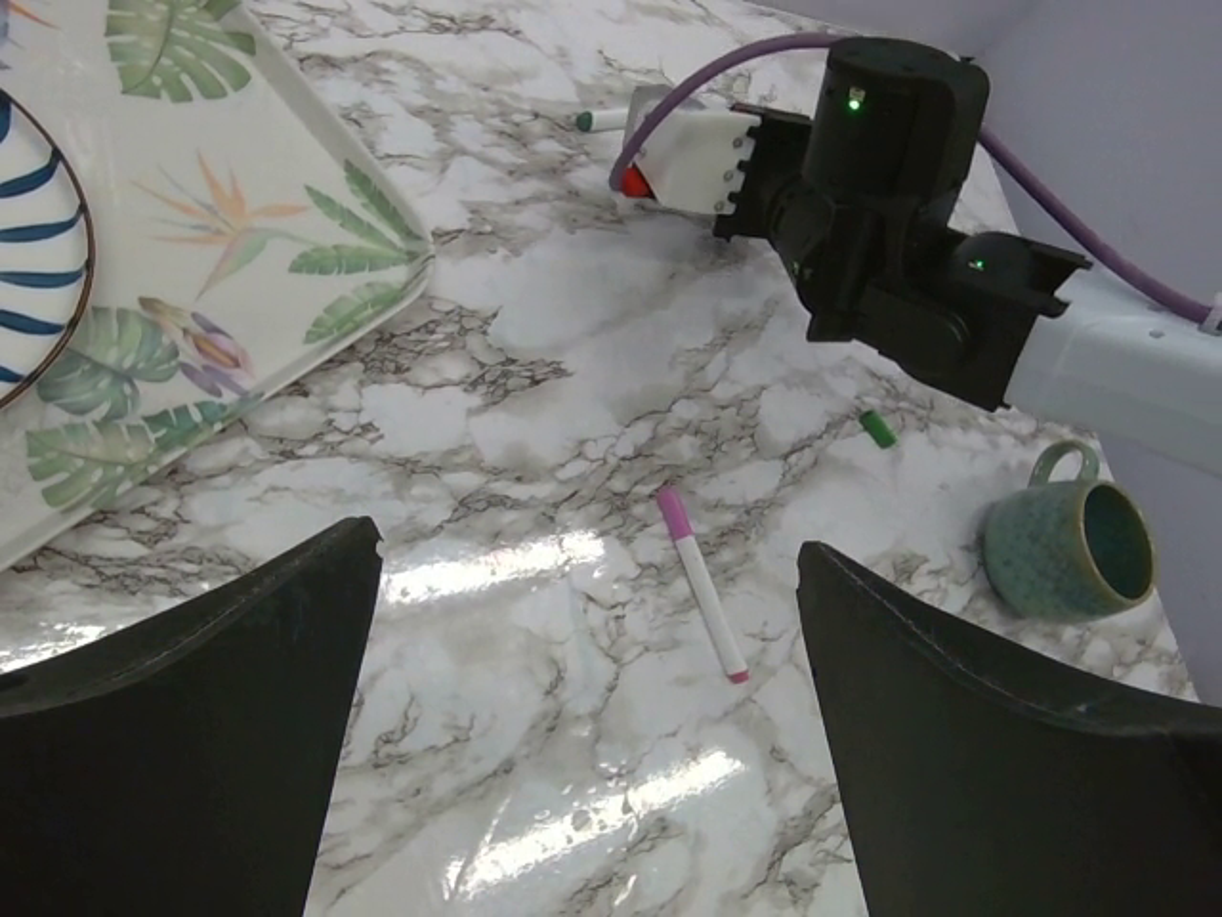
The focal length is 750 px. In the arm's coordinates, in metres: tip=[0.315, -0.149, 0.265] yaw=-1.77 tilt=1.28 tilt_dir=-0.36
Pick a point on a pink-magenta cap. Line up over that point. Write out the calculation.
Pink-magenta cap: at (669, 497)
Where the gripper would land: (362, 671)
Gap right in the picture ≈ 0.170 m
Gap up in the picture ≈ 0.111 m
Picture right, in the arm's axes = (cos(yaw), sin(yaw)) = (cos(-1.77), sin(-1.77)) = (-0.198, -0.980)
Picture up, in the arm's axes = (-sin(yaw), cos(yaw)) = (0.980, -0.198)
Move = gap right × picture right + gap up × picture up = 0.170 × (-0.198, -0.980) + 0.111 × (0.980, -0.198) = (0.075, -0.189) m
New position = tip + move = (0.315, -0.149) + (0.075, -0.189) = (0.390, -0.338) m
Distance to move = √(0.075² + (-0.189)²) = 0.203 m
Lined up before moving (within 0.02 m)? 0.203 ≥ 0.02, so no
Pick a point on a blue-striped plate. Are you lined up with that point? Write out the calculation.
Blue-striped plate: at (44, 214)
Where the gripper would land: (362, 671)
Gap right in the picture ≈ -0.162 m
Gap up in the picture ≈ 0.185 m
Picture right, in the arm's axes = (cos(yaw), sin(yaw)) = (cos(-1.77), sin(-1.77)) = (-0.198, -0.980)
Picture up, in the arm's axes = (-sin(yaw), cos(yaw)) = (0.980, -0.198)
Move = gap right × picture right + gap up × picture up = -0.162 × (-0.198, -0.980) + 0.185 × (0.980, -0.198) = (0.213, 0.122) m
New position = tip + move = (0.315, -0.149) + (0.213, 0.122) = (0.528, -0.027) m
Distance to move = √(0.213² + 0.122²) = 0.245 m
Lined up (within 0.02 m)? 0.245 ≥ 0.02, so no
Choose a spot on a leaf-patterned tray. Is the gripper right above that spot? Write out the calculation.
Leaf-patterned tray: at (256, 239)
Where the gripper would land: (362, 671)
Gap right in the picture ≈ -0.079 m
Gap up in the picture ≈ 0.210 m
Picture right, in the arm's axes = (cos(yaw), sin(yaw)) = (cos(-1.77), sin(-1.77)) = (-0.198, -0.980)
Picture up, in the arm's axes = (-sin(yaw), cos(yaw)) = (0.980, -0.198)
Move = gap right × picture right + gap up × picture up = -0.079 × (-0.198, -0.980) + 0.210 × (0.980, -0.198) = (0.221, 0.036) m
New position = tip + move = (0.315, -0.149) + (0.221, 0.036) = (0.536, -0.113) m
Distance to move = √(0.221² + 0.036²) = 0.224 m
Lined up (within 0.02 m)? 0.224 ≥ 0.02, so no
